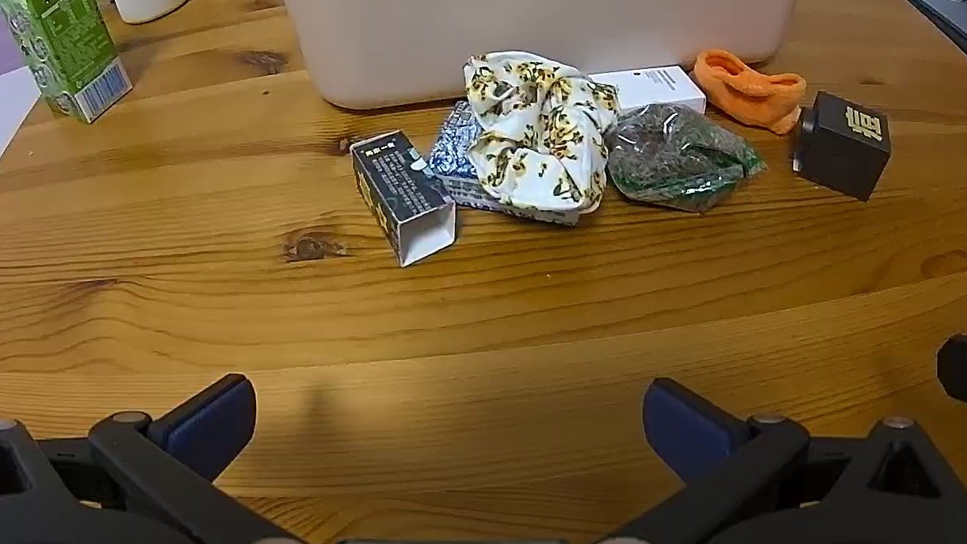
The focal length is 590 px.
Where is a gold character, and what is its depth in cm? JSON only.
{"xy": [865, 124], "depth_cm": 22.3}
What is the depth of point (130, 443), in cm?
8.3
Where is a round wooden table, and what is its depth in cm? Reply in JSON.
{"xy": [214, 293], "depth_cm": 22.4}
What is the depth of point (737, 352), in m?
0.191
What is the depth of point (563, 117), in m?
0.215
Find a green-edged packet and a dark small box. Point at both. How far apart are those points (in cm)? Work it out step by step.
Green-edged packet: pixel (678, 158), depth: about 21.9 cm
Dark small box: pixel (404, 198), depth: about 21.9 cm
Offset in the image plane: about 10.8 cm
Depth offset = 21.9 - 21.9 = 0.0 cm
Distance = sqrt(offset in the image plane^2 + depth offset^2) = sqrt(10.8^2 + 0.0^2) = 10.8 cm
